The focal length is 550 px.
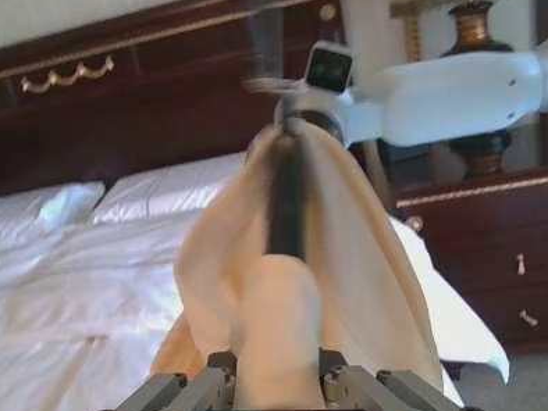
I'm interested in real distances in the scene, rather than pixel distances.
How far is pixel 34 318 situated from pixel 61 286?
89 millimetres

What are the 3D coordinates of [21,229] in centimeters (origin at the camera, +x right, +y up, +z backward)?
(-79.7, -7.7, -168.0)

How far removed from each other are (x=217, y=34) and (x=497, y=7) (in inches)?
34.86

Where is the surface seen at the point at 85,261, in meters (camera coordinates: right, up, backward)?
(-0.414, -0.124, -1.174)

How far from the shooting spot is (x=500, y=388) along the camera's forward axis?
1.502 meters

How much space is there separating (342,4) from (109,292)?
1.250m

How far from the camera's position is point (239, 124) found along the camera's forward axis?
193.0 centimetres

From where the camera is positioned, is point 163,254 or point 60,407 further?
point 163,254

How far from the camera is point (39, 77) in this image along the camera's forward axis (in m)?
1.912

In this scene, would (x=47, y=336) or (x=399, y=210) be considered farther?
(x=399, y=210)

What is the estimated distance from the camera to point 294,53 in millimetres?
1841

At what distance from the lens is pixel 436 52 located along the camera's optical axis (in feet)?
6.098

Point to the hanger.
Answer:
(284, 195)

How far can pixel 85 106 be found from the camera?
1942 millimetres

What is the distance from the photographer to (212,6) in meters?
1.798

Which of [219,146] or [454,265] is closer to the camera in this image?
[454,265]

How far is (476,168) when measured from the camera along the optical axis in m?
1.541

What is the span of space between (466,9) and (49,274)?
50.96 inches
